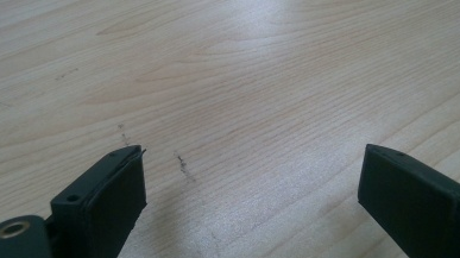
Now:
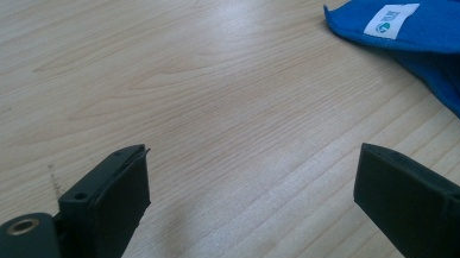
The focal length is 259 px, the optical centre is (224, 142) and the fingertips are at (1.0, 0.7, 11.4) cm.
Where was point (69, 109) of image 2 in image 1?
[136, 72]
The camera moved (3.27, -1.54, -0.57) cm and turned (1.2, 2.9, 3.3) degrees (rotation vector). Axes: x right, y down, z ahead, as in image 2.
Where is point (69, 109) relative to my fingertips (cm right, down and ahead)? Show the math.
Same point in image 1: (136, 72)
Lens distortion: small
Corrected for the turn = (136, 72) rotated by (-1.2, -2.9, -3.3) degrees = (118, 82)
Parallax in x = 118 - 69 = 49 px
Pixels from centre = 118 - 224 = -106 px
Depth = (focal length * move right - pixels from centre * move ahead) / parallax = (259 * 3.27 - (-106) * (-0.57)) / 49 = (846.93 - 60.42) / 49 = 786.51 / 49 = 16.1 cm
Right of the camera = (x - centre x) * depth / focal length = (69 - 224) * 16.1 / 259 = -9.6 cm
Down from the camera = (y - centre y) * depth / focal length = (109 - 142) * 16.1 / 259 = -2.1 cm
From the fingertips = (right, down, depth) - fingertips = (-9.6, -2.1, 16.1) - (1.0, 0.7, 11.4) = (-10.6, -2.8, 4.7) cm
If I closed now, would that point be between the fingertips? no
